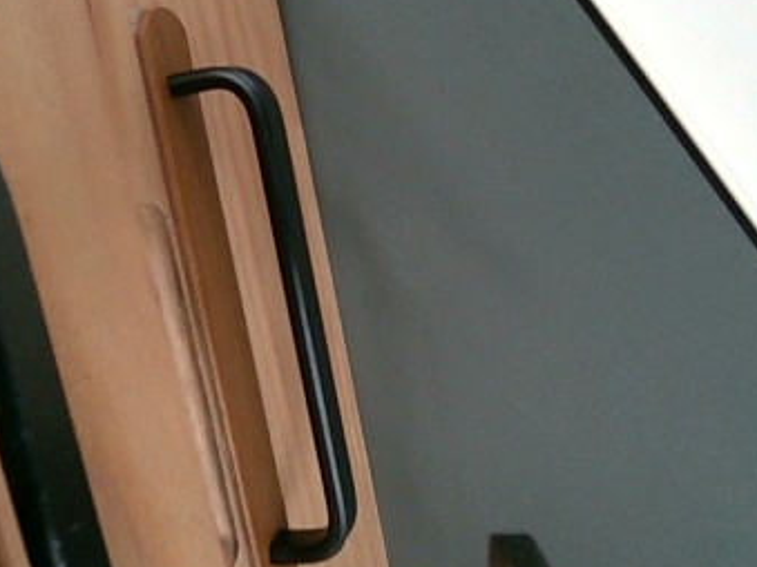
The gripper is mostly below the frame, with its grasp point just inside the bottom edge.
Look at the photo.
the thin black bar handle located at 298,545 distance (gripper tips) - 0.148 meters
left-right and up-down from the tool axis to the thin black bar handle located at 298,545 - right 0.015 meters / down 0.064 meters
